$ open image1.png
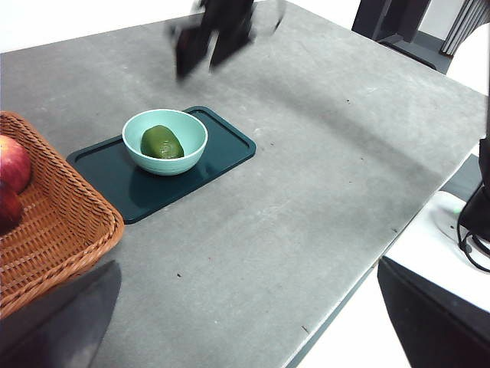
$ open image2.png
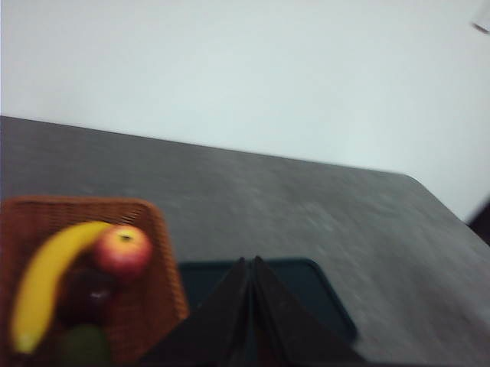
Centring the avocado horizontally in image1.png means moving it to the right.
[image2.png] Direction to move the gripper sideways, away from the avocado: right.
